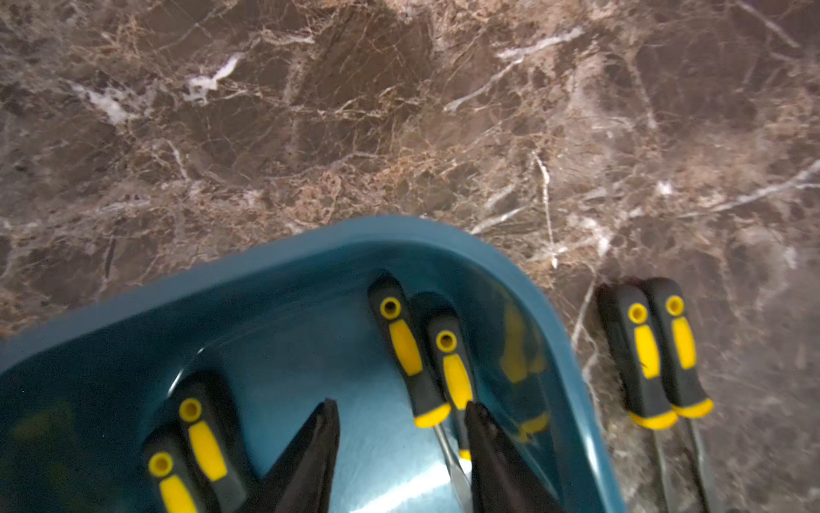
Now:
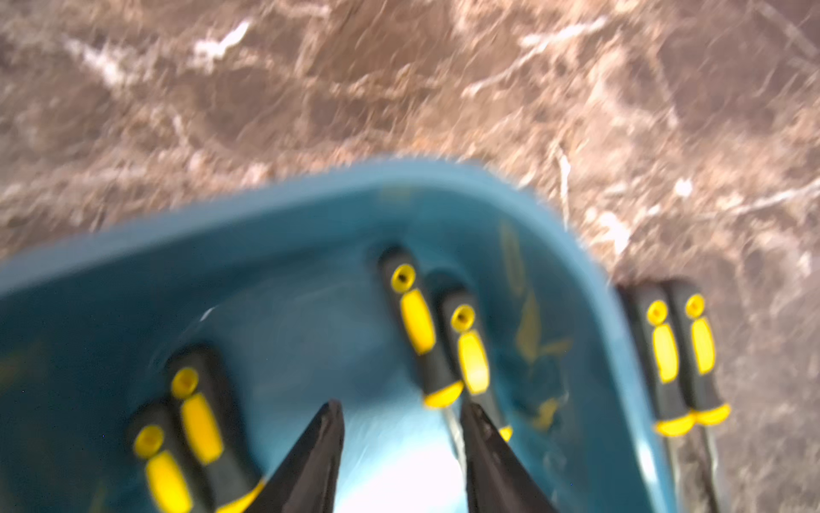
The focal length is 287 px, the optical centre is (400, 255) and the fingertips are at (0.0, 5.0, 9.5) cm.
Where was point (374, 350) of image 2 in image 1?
[367, 373]
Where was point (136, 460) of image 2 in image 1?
[149, 482]
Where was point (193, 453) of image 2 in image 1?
[200, 474]
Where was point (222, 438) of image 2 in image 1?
[226, 459]
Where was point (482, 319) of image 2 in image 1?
[464, 341]
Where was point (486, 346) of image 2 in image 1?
[469, 367]
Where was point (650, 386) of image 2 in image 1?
[634, 382]
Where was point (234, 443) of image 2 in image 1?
[237, 464]
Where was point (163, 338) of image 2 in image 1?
[169, 368]
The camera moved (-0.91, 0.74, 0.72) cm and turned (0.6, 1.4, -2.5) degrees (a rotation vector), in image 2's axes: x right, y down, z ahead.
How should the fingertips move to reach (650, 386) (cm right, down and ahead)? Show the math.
Match in image 1: (634, 382)
Lens distortion: small
With the camera's turn undone = (634, 382) rotated by (-0.6, -1.4, 2.5) degrees = (618, 393)
Parallax in x = 618 − 650 = -32 px
Pixels from centre = 618 − 400 = 218 px
Depth = (focal length × move right − pixels from centre × move ahead) / parallax = (287 × (-0.91) − 218 × 0.72) / (-32) = (-261.17 − 156.96) / (-32) = -418.13 / (-32) = 13.1 cm
Right of the camera ≈ 11.4 cm
Down from the camera ≈ 5.6 cm
Offset = (right, down, depth) − fingertips = (11.4, 5.6, 13.1) − (0.0, 5.0, 9.5) = (11.4, 0.6, 3.6) cm
Between the fingers? no
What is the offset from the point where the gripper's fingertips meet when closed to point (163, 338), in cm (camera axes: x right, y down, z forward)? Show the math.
Match in image 1: (169, 368)
Lens distortion: small, but non-square pixels can throw off triangulation
Depth ≈ 11.0 cm
Right of the camera ≈ -9.1 cm
Down from the camera ≈ 3.0 cm
Offset = (right, down, depth) − fingertips = (-9.1, 3.0, 11.0) − (0.0, 5.0, 9.5) = (-9.1, -2.0, 1.5) cm
Between the fingers? no
